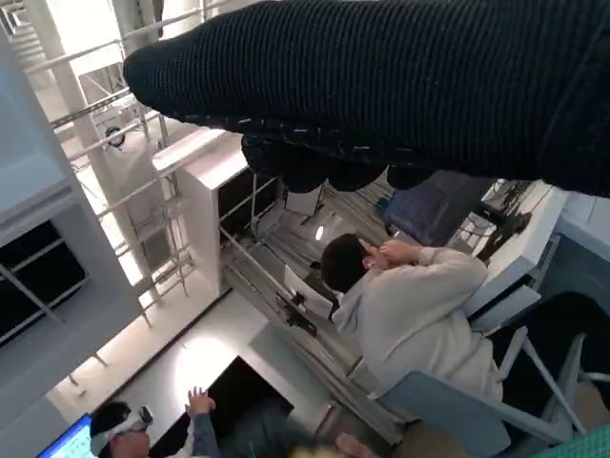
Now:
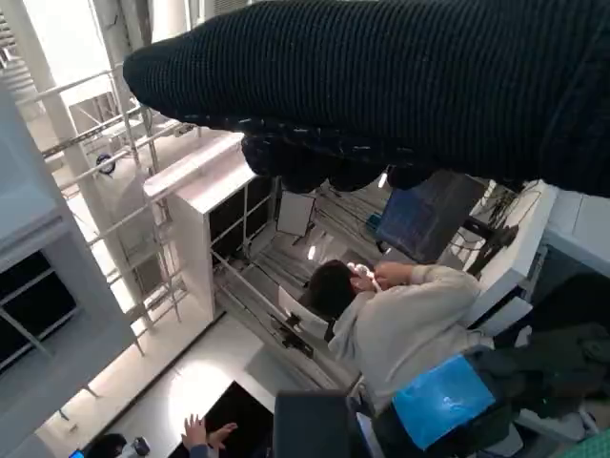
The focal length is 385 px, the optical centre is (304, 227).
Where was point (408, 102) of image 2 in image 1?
on the gripper
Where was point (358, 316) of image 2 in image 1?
[363, 298]
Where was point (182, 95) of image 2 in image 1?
on the gripper
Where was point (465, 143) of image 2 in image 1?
on the gripper
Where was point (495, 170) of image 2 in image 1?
on the gripper
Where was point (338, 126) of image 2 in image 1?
on the gripper
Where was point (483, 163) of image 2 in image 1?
on the gripper
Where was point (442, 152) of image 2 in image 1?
on the gripper
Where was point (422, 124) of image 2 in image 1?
on the gripper
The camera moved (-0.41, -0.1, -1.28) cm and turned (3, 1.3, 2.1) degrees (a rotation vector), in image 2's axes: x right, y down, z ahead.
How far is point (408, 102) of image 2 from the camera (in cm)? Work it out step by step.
In image 1: it moves with the camera, so can't triangulate
Depth by eye ≈ 6.7 cm
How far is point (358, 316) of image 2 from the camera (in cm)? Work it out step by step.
In image 1: (363, 298)
Lens distortion: small
With the camera's turn undone = (363, 298) rotated by (-3, -1.3, -2.1) degrees = (358, 317)
Parallax in y = 317 − 316 = 1 px, too small to triangulate
Depth by eye ≈ 115.6 cm
